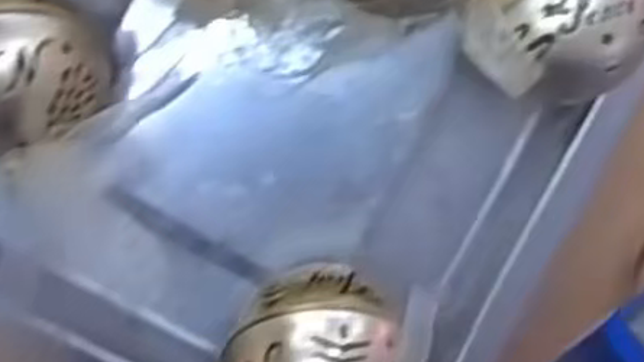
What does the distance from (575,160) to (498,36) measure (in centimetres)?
6.1

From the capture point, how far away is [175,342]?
337 millimetres

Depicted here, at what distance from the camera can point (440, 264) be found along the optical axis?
338 millimetres

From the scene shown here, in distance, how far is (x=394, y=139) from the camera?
0.334 meters

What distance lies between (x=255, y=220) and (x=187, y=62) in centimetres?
5.6

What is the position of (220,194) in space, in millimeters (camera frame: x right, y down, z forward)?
(-33, 4, 336)

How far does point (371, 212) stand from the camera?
13.29 inches

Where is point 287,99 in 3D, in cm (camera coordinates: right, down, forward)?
(-1.1, -2.7, 33.0)

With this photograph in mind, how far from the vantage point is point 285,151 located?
13.11 inches

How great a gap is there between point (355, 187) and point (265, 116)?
0.038 m

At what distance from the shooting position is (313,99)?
1.085 ft

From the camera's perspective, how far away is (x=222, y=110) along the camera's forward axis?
33.2cm

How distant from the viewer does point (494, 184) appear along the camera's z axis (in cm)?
33.8

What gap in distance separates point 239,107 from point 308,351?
86 millimetres

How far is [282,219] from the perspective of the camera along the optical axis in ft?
1.105

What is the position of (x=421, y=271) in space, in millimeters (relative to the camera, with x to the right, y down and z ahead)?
(34, 30, 337)

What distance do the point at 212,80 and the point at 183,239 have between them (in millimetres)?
54

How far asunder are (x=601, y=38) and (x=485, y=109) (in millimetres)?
62
